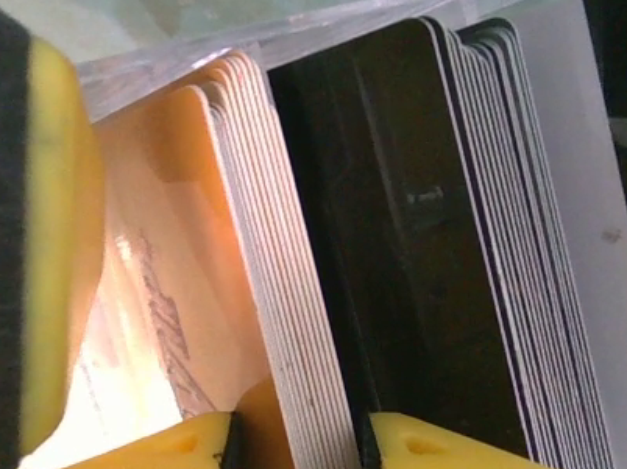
Tell which is farther away: the spot at pixel (88, 42) or the spot at pixel (566, 370). the spot at pixel (88, 42)
how far the spot at pixel (378, 159) from the spot at pixel (605, 387) roughly 5.4 cm
depth of the spot at pixel (605, 387) roughly 10.0 cm
What depth would a depth sensor at the camera report for the spot at pixel (425, 83)? roughly 7.9 cm
What's the camera depth reading for the spot at pixel (478, 89)? roughly 8.2 cm
How far is the spot at pixel (378, 159) from me, looking through this camera? roughly 8.5 cm
